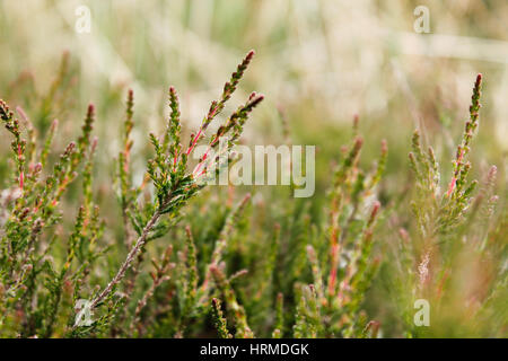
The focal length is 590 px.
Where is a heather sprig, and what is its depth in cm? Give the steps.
Location: (177, 174)
Edges: (94, 307), (252, 52)
Span in pixels = √((252 - 94)² + (307 - 52)²) = 300 px
True span ≈ 11.5 cm
Depth = focal length × true span / span in pixels = 590 × 11.5 / 300 = 22.6 cm
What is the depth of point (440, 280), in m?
0.260
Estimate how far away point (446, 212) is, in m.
0.240
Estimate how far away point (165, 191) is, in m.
0.226
